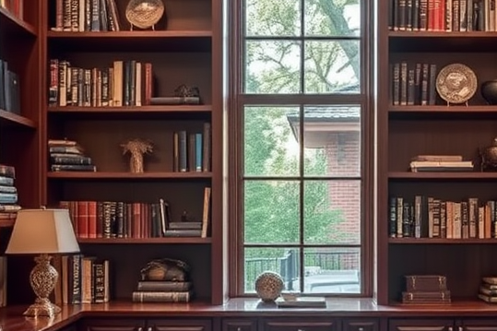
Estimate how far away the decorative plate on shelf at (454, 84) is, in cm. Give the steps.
Edge pixels: (456, 62), (456, 106)
Actual size ≈ 26.0 cm
Size in pixels = 106 − 62 = 44 px
Focal length ≈ 780 px
Depth = focal length × actual size ÷ size in pixels = 780 × 26.0 ÷ 44 = 460.9 cm
